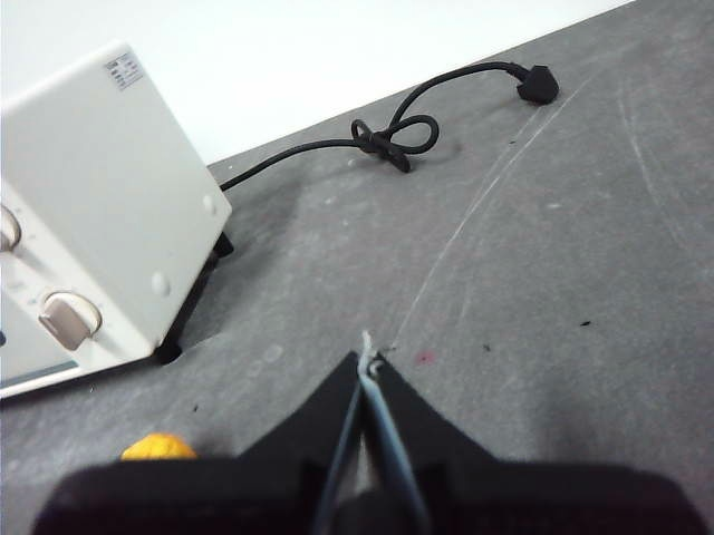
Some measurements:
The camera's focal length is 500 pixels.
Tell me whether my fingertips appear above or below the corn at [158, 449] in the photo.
above
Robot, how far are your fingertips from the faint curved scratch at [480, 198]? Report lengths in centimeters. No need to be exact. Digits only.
30
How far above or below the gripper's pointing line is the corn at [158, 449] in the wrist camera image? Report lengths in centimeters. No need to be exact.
down by 11
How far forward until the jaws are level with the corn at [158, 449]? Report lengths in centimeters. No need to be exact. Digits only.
10
